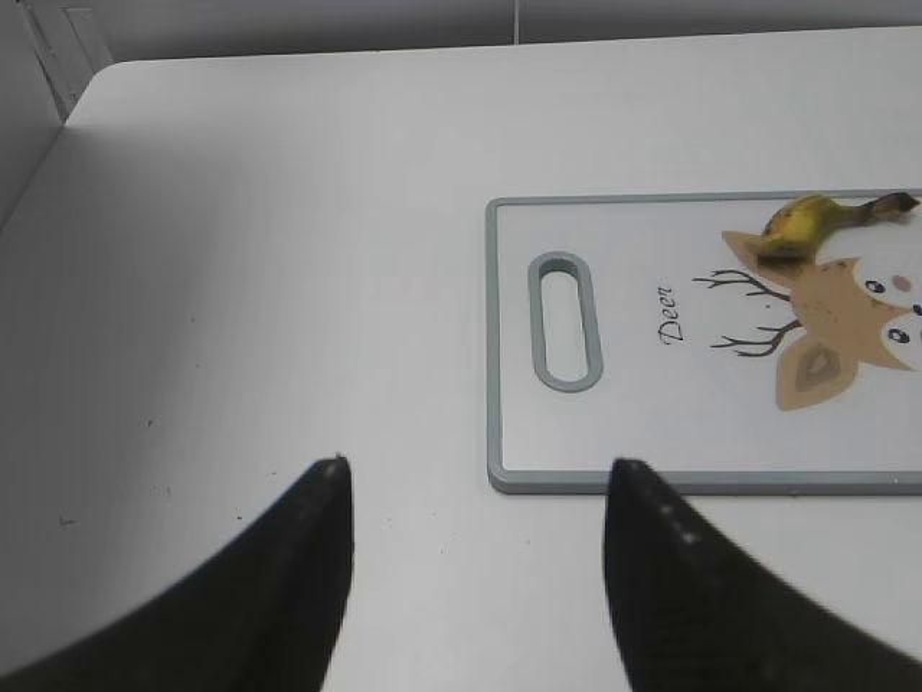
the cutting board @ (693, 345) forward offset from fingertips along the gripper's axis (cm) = 29.0
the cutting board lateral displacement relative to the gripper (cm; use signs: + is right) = 13.2
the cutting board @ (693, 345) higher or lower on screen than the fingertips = higher
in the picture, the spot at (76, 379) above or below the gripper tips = above
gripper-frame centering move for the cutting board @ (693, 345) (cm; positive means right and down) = 13.2, 8.6
